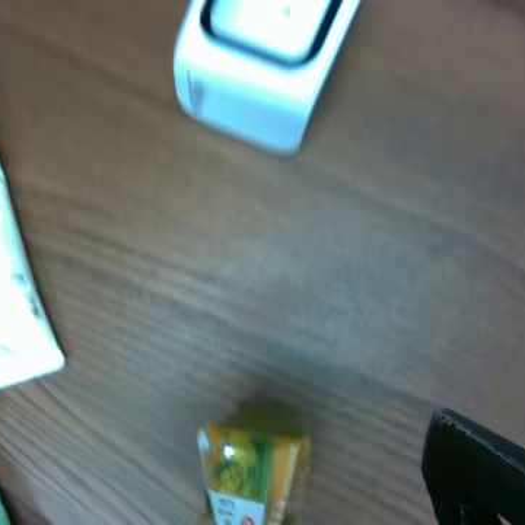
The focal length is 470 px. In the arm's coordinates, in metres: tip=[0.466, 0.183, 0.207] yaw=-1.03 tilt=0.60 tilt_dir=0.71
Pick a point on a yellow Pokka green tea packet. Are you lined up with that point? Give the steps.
Yellow Pokka green tea packet: at (257, 445)
Where the gripper would land if it went straight down: (231, 367)
Error right in the image: about 0.014 m
Error up in the image: about -0.018 m
Image right, in the arm's axes = (cos(yaw), sin(yaw)) = (cos(-1.03), sin(-1.03)) = (0.515, -0.857)
Image up, in the arm's axes = (-sin(yaw), cos(yaw)) = (0.857, 0.515)
Move = error right * image right + error up * image up = 0.014 * (0.515, -0.857) + (-0.018) * (0.857, 0.515) = (-0.008, -0.021) m
New position = tip + move = (0.466, 0.183) + (-0.008, -0.021) = (0.458, 0.162) m
Length of the move = sqrt((-0.008)^2 + (-0.021)^2) = 0.022 m
Lined up (within 0.02 m)? 0.022 >= 0.02, so no
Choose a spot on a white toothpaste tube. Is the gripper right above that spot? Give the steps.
White toothpaste tube: at (3, 350)
Where the gripper would land if it went straight down: (231, 367)
Error right in the image: about -0.146 m
Error up in the image: about 0.009 m
Image right, in the arm's axes = (cos(yaw), sin(yaw)) = (cos(-1.03), sin(-1.03)) = (0.515, -0.857)
Image up, in the arm's axes = (-sin(yaw), cos(yaw)) = (0.857, 0.515)
Move = error right * image right + error up * image up = -0.146 * (0.515, -0.857) + 0.009 * (0.857, 0.515) = (-0.067, 0.130) m
New position = tip + move = (0.466, 0.183) + (-0.067, 0.130) = (0.399, 0.313) m
Length of the move = sqrt((-0.067)^2 + 0.130^2) = 0.146 m
Lined up (within 0.02 m)? 0.146 >= 0.02, so no
